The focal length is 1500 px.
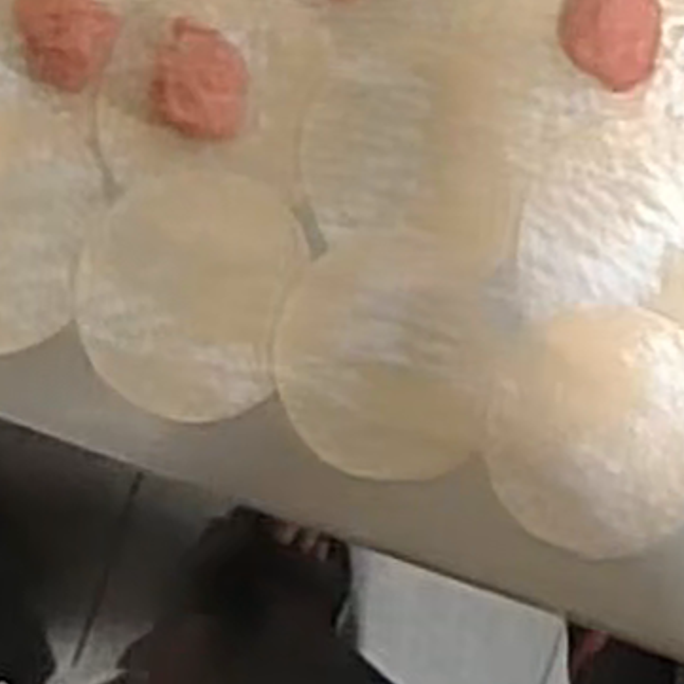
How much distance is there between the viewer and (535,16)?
1.751ft

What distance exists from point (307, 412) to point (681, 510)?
134mm

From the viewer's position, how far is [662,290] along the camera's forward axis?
536mm

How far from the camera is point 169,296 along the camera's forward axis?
519 mm

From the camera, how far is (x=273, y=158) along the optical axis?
0.524 meters

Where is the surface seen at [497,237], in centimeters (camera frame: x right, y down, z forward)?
(5.3, -3.6, 53.0)

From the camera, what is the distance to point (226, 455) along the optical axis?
20.41 inches

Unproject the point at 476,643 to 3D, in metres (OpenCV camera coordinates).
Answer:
(0.117, 0.264, 1.331)

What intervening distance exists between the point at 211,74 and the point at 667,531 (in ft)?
0.729

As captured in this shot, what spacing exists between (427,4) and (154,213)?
11.9 cm

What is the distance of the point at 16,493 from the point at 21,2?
0.819 meters

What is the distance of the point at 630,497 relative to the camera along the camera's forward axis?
0.532 meters

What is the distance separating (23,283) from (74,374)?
0.119 feet

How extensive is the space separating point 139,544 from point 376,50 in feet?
2.762

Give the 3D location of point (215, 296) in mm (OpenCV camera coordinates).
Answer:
(-44, -16, 520)

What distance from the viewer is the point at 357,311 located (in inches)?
20.67

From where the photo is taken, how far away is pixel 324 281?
52.4 centimetres

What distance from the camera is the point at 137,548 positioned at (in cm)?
130.2
